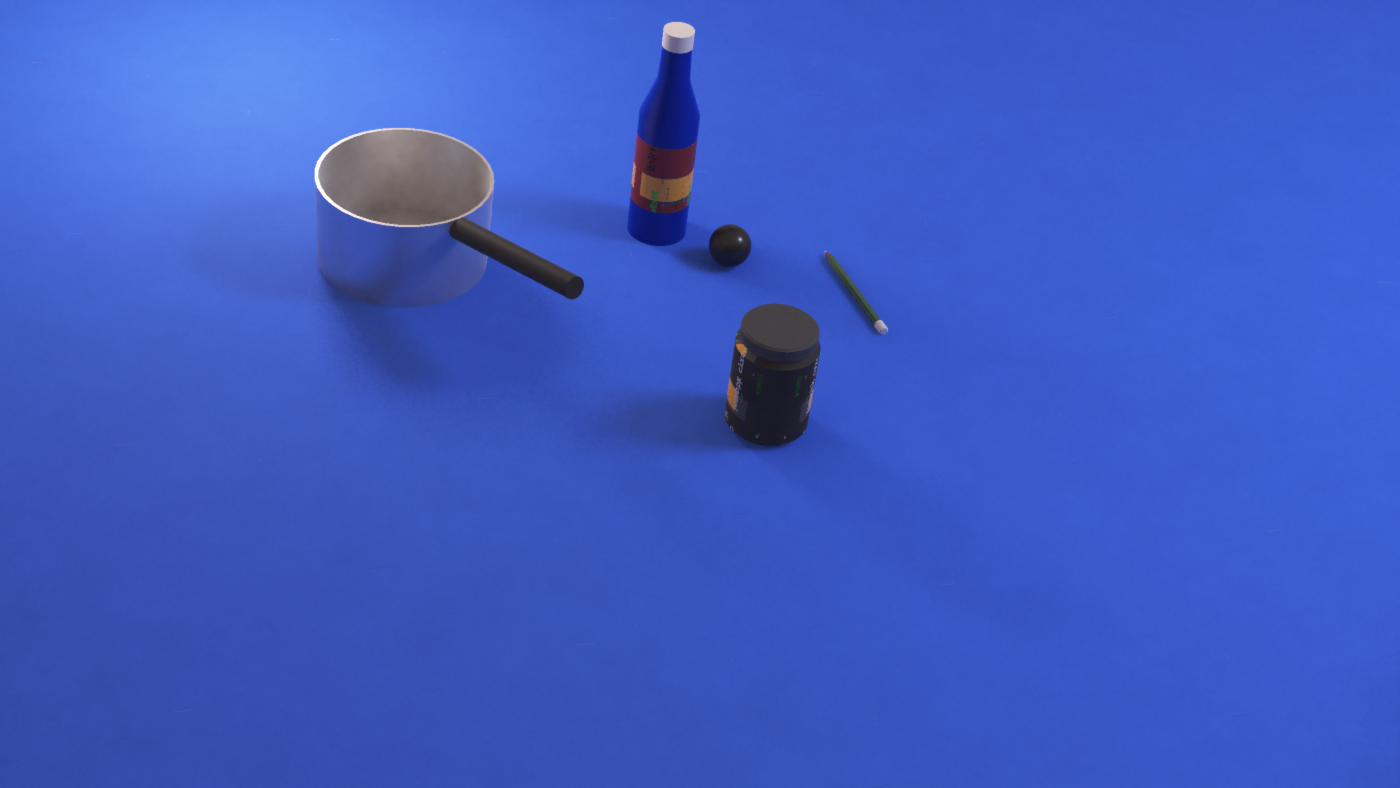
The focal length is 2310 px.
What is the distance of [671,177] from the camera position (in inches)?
89.34

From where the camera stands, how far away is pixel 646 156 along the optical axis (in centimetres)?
226.1

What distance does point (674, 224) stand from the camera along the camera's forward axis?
2.31 meters

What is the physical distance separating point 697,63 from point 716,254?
40.3cm

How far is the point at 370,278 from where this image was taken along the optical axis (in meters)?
2.18

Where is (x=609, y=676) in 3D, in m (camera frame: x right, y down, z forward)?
(-0.072, 0.226, 1.844)

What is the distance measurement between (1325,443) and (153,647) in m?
1.10

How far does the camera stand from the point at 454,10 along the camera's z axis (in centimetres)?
264.4

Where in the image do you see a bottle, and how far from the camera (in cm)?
(666, 145), 224.5 cm

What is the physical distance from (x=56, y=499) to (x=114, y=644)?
0.597ft

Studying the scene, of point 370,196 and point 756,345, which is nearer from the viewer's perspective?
point 756,345

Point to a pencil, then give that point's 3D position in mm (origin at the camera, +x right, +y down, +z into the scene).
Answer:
(856, 294), at (154, -98, 2277)

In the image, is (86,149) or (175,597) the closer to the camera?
(175,597)

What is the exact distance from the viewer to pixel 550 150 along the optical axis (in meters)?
2.44

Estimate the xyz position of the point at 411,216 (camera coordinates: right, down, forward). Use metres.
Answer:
(-0.288, -0.177, 2.307)

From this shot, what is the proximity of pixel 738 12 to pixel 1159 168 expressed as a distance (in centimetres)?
53.1

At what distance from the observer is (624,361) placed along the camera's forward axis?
2.17 m

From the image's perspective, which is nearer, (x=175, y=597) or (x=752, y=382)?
(x=175, y=597)

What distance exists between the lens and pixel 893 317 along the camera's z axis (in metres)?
2.27
